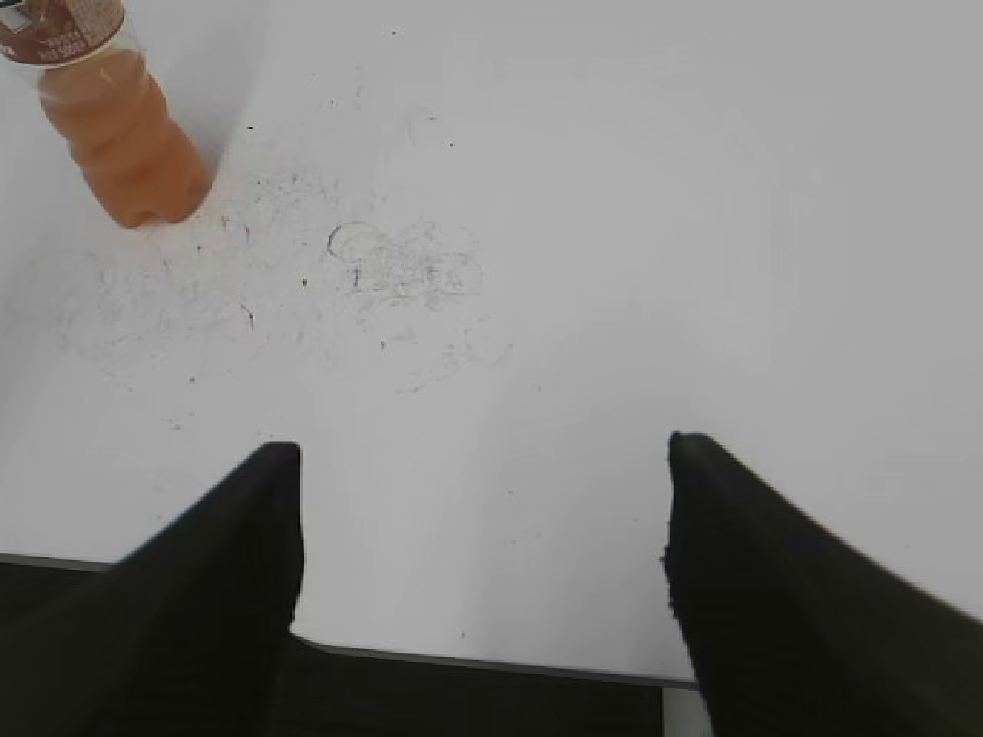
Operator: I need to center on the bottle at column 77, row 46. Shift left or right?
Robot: left
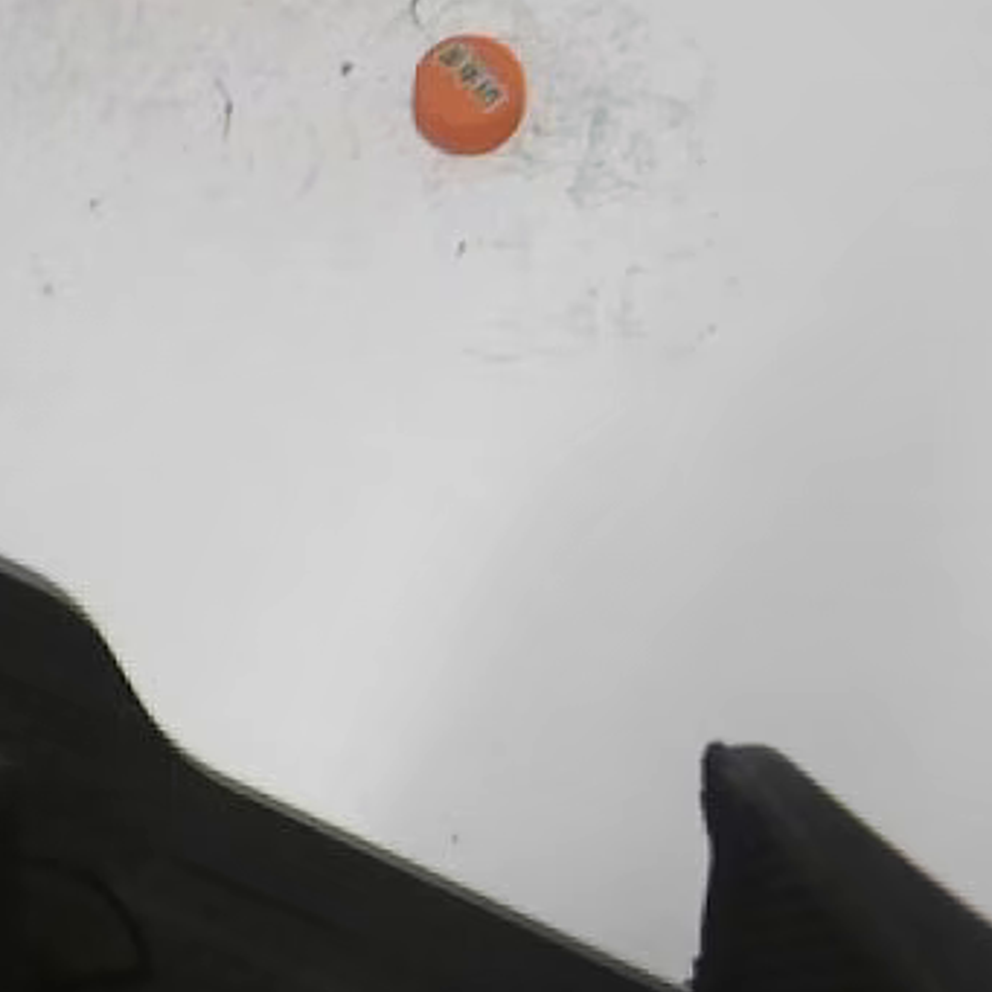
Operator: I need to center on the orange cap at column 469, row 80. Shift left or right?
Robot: right
